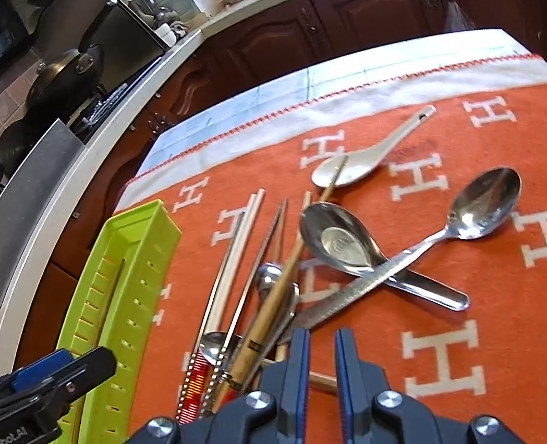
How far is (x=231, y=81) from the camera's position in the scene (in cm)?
101.9

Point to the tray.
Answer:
[132,250]

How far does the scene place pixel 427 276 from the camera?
175mm

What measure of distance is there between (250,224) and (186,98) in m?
0.660

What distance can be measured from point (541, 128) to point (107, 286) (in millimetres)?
496

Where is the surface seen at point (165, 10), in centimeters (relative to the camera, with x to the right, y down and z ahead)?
(-44.1, -80.8, 97.1)

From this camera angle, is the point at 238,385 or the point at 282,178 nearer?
the point at 238,385

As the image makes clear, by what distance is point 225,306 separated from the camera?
25.2 centimetres

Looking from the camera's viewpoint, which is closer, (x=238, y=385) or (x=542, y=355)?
(x=542, y=355)

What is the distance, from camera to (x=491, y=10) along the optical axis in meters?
0.617

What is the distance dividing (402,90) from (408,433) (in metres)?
0.351

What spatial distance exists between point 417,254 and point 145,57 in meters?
1.029

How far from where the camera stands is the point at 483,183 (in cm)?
18.4

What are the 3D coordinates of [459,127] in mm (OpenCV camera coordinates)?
(166, -92, 248)

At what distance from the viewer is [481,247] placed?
0.575 ft

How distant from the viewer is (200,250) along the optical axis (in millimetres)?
313

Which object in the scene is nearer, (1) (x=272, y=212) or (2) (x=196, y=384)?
(2) (x=196, y=384)

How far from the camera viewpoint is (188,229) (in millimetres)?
347
